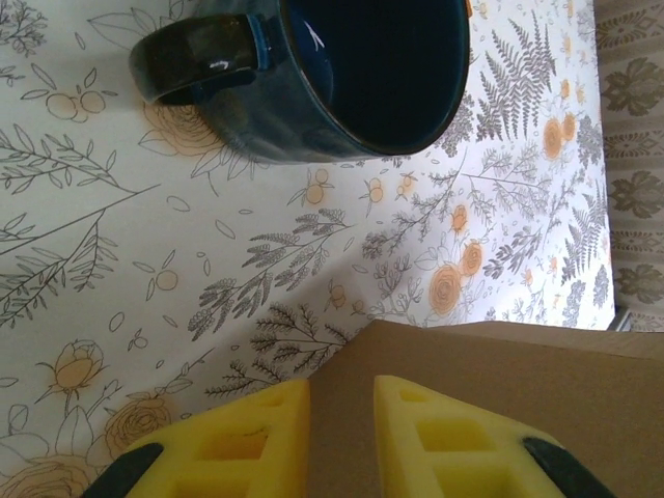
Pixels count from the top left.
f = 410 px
Measured from the camera, point (548, 24) sits behind point (419, 439) by 0.311 meters.
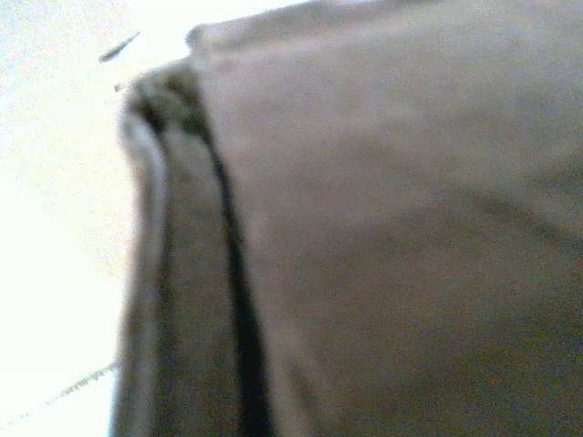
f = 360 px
Measured from the camera, point (49, 55) sits behind point (89, 272) by 0.097 meters.
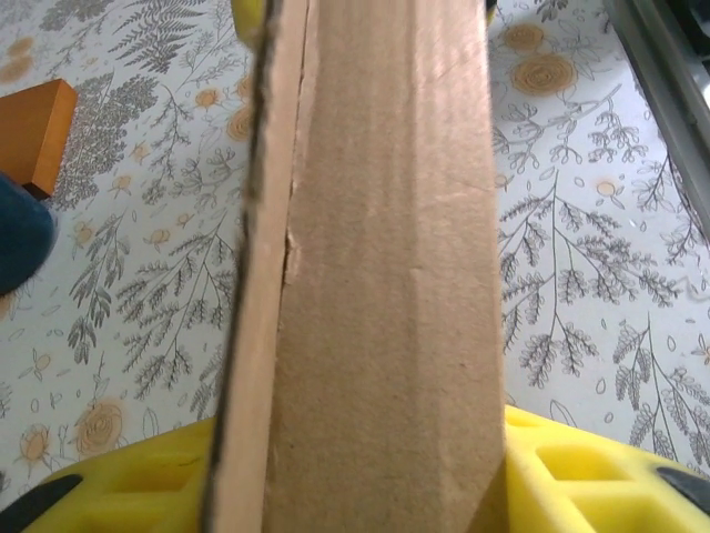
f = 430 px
Measured from the camera, point (194, 98) sits behind point (185, 393) by 0.119 meters.
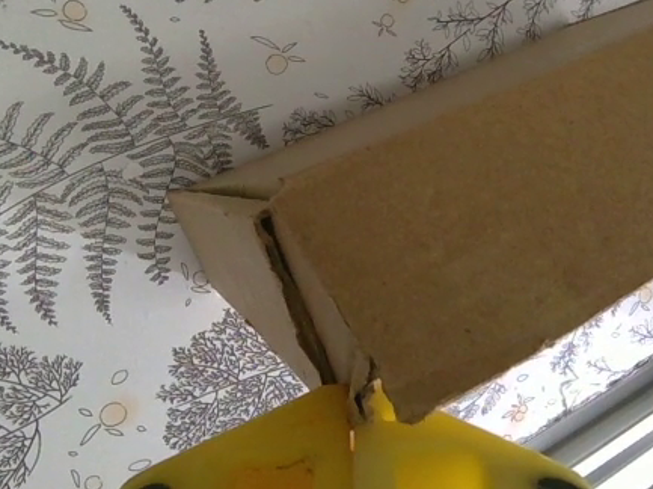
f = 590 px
Measured from the camera, point (113, 323) sits behind point (338, 347) by 0.126 meters.
